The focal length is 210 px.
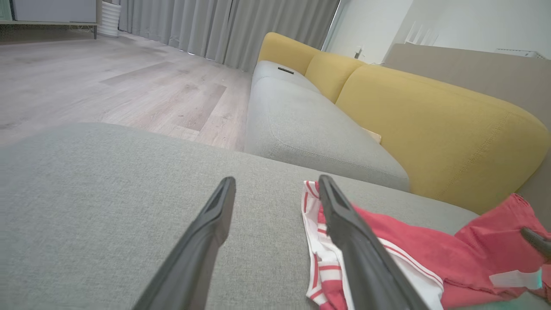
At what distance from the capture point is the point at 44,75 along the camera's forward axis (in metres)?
1.153

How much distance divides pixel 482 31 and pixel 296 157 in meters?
1.608

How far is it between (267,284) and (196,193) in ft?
0.452

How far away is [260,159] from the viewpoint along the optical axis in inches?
16.52

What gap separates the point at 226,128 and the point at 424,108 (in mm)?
1062

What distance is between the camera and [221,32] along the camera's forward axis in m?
3.155

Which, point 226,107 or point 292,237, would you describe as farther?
point 226,107

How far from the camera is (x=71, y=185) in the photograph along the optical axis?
0.219 m

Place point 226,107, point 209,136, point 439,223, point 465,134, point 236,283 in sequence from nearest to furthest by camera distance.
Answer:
point 236,283, point 439,223, point 465,134, point 209,136, point 226,107

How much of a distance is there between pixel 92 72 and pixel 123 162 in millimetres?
1679

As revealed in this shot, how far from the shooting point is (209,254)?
0.228 feet

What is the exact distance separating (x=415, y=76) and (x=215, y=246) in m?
1.285

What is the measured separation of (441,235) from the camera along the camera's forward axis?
318 mm

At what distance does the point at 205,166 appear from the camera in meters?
0.324

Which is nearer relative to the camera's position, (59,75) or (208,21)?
(59,75)

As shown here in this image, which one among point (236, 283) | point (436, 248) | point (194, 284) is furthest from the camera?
point (436, 248)

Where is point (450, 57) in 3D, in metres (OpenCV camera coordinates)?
(0.968, -0.591, 1.116)

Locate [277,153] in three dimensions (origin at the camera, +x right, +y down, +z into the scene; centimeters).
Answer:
(0.7, -3.1, 61.6)

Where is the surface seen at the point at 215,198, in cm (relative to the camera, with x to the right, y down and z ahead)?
(-2.6, 1.5, 9.0)

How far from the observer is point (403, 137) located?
890 millimetres

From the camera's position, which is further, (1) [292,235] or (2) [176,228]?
(1) [292,235]

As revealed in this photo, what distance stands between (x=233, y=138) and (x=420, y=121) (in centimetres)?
94.7

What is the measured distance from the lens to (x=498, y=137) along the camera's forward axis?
23.30 inches
